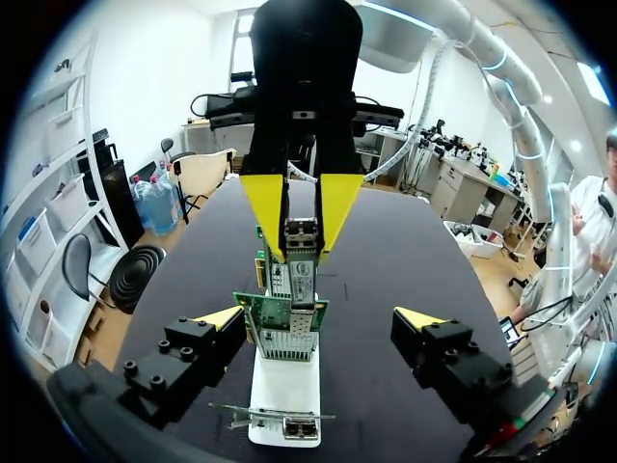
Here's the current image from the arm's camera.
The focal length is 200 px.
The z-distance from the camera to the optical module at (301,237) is 0.118 meters.
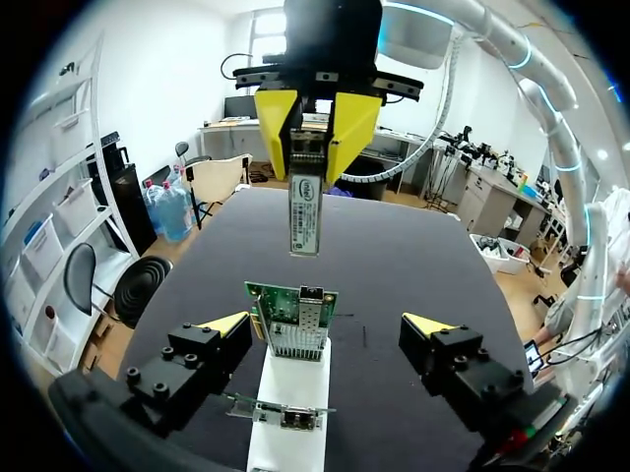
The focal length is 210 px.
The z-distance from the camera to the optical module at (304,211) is 0.089 meters.
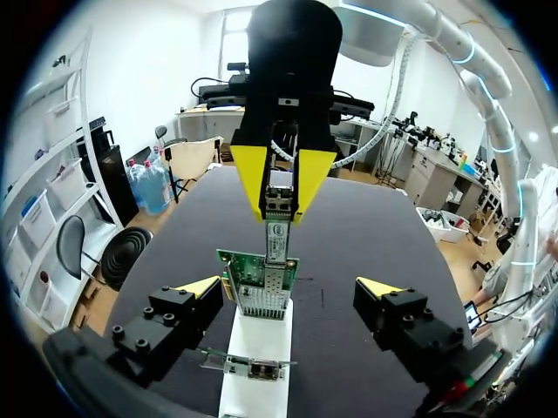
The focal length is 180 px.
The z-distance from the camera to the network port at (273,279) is 0.143 meters.
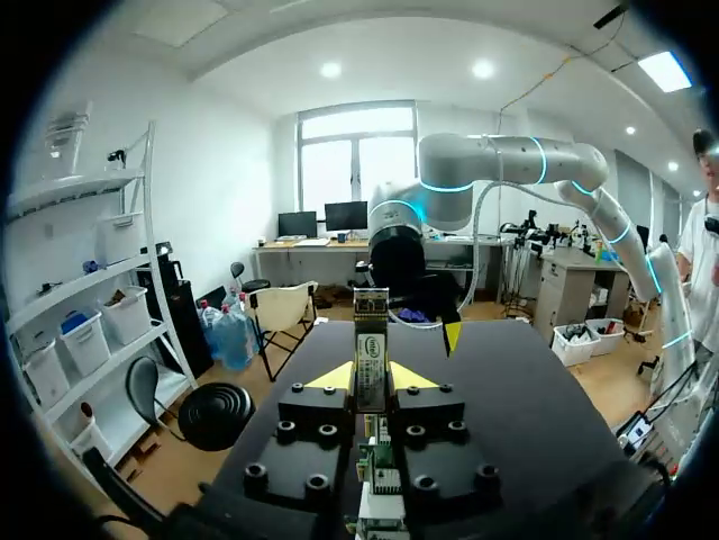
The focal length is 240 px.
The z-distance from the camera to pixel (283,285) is 3.206 meters.
